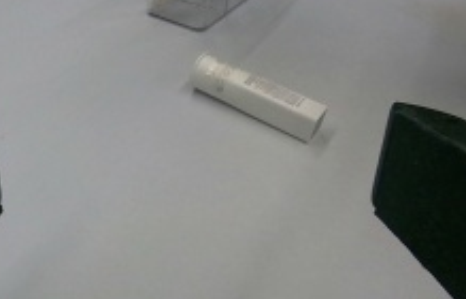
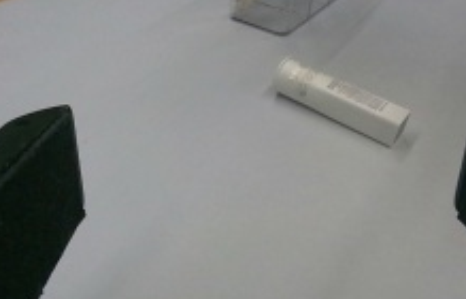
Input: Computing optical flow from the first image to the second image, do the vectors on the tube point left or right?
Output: right
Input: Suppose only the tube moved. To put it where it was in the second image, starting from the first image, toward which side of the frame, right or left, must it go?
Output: right
